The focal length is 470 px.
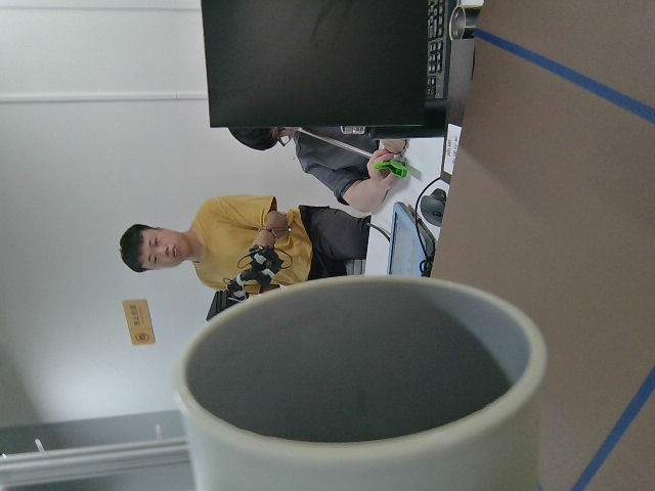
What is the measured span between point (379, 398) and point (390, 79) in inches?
24.02

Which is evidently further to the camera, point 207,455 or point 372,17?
point 372,17

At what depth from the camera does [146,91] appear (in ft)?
7.848

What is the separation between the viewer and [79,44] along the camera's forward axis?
2.226m

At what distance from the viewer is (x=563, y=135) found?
1.498 ft

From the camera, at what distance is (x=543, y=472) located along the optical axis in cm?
51.9

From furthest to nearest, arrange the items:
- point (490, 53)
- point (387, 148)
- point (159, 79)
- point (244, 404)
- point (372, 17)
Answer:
point (159, 79)
point (387, 148)
point (372, 17)
point (490, 53)
point (244, 404)

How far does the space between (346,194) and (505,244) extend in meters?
1.004

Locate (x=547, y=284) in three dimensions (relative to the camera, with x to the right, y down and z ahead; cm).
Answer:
(22.9, 4.3, 49.6)

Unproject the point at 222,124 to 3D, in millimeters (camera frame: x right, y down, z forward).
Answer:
(-145, -163, 644)

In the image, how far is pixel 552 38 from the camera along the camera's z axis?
0.462 metres

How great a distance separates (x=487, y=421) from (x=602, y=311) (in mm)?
402

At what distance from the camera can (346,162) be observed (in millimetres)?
1472

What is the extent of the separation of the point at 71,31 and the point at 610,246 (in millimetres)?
2501

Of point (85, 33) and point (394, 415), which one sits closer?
point (394, 415)

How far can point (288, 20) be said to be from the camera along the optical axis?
2.065ft

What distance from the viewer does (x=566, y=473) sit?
1.578 ft

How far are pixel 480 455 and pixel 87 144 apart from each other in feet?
9.084

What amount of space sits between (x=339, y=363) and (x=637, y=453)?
375mm

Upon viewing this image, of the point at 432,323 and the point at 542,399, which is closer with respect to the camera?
the point at 432,323

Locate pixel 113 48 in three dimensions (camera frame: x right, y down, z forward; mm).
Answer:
(-1033, -936, 2262)

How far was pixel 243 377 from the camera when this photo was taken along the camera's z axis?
133 mm

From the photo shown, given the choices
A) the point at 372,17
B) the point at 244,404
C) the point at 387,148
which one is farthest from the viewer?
the point at 387,148
